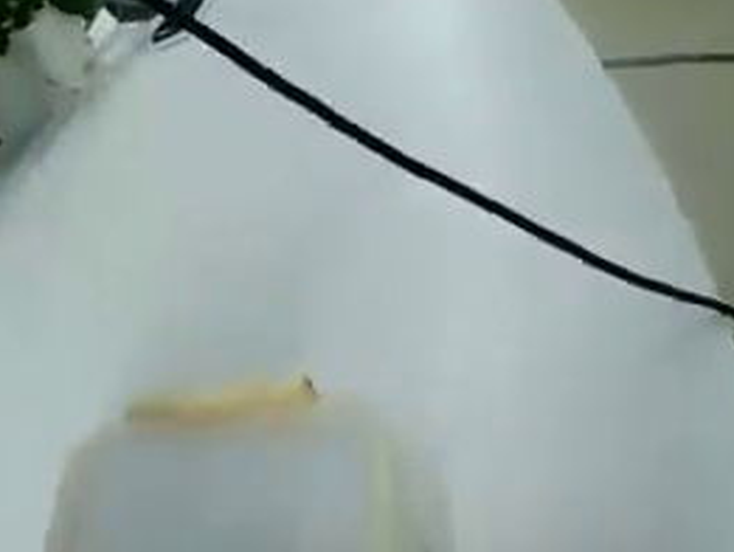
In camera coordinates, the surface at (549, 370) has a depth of 22.9 cm.
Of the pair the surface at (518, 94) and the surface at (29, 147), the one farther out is the surface at (29, 147).
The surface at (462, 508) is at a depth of 20.1 cm.
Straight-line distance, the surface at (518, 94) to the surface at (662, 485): 26.1 cm.
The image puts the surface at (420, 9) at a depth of 49.1 cm.
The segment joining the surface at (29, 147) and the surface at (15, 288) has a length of 25.7 cm.
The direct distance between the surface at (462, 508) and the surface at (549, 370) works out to 6.7 cm.
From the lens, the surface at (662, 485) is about 18.4 cm away.
